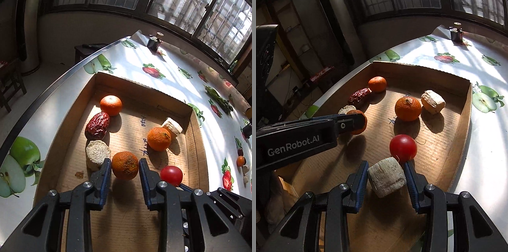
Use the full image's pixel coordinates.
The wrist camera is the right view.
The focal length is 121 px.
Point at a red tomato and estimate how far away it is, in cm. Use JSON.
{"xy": [403, 148], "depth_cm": 11.8}
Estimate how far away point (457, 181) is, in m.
0.111
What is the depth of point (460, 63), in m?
0.232
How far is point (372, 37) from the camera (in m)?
1.330
